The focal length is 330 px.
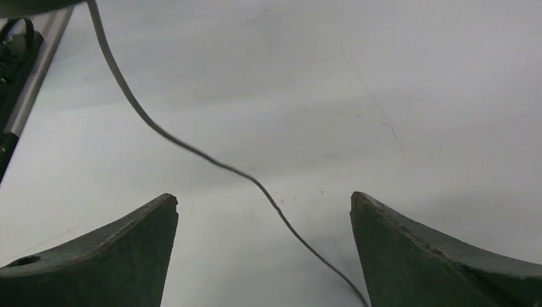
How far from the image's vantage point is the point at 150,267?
0.112 m

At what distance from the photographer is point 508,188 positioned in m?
0.222

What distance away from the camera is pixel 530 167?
0.758ft

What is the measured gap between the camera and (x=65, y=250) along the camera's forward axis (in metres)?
0.082

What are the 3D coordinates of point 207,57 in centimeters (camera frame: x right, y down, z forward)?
(-6.5, -9.8, 33.7)

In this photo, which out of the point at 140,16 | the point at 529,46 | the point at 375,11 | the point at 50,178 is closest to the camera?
the point at 50,178

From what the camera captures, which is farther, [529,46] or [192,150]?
[529,46]

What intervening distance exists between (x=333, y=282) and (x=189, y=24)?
320 mm

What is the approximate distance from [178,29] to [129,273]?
338mm

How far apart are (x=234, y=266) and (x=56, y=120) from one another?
0.223 meters

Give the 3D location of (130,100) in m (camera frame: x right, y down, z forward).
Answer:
(-0.128, -0.048, 0.297)

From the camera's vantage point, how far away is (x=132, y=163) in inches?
10.14

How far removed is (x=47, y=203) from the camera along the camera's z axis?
240mm

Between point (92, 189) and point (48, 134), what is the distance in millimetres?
86

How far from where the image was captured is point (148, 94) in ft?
1.011

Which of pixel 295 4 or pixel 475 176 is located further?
pixel 295 4

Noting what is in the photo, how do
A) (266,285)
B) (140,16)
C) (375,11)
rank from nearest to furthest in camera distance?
(266,285) → (375,11) → (140,16)

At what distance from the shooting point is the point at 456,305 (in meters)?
0.067

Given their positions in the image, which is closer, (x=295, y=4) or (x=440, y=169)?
(x=440, y=169)

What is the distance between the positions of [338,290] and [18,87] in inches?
13.79

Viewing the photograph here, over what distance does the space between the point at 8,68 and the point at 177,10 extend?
7.52 inches

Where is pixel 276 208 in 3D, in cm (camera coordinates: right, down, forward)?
(0.4, 3.8, 22.3)

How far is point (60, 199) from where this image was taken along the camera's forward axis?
241 mm
